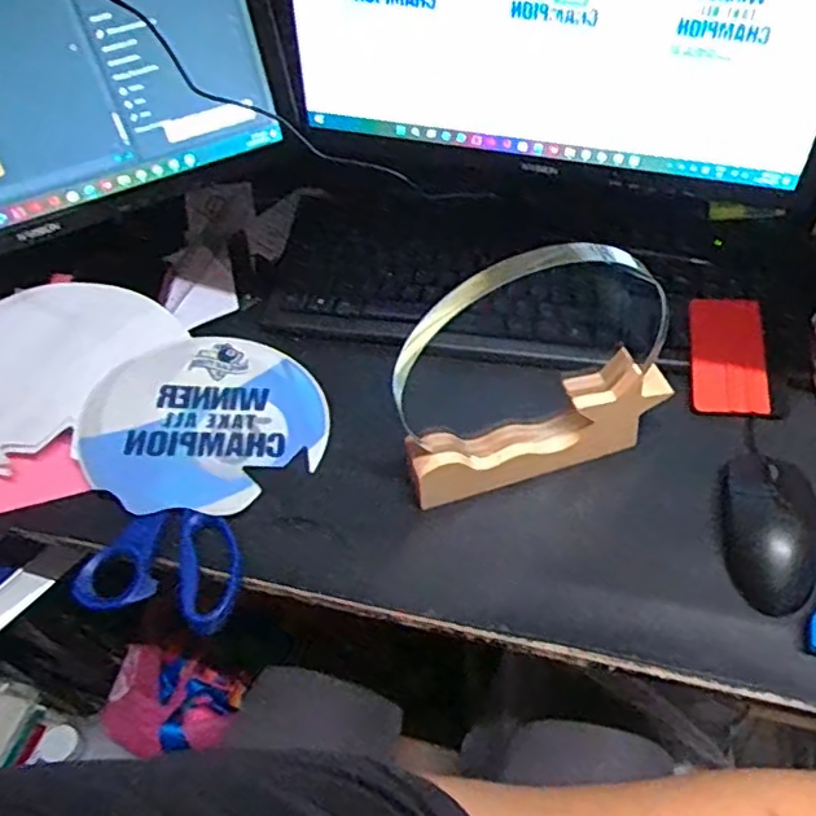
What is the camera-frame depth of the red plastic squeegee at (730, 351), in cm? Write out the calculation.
Edge pixels: (729, 299), (730, 416)
Physical size parallel to the image plane ≈ 9.3 cm
Size in pixels = √((730 − 729)² + (416 − 299)²) = 117 px
Focal length ≈ 740 px
Depth = focal length × physical size ÷ size in pixels = 740 × 9.3 ÷ 117 = 58.8 cm
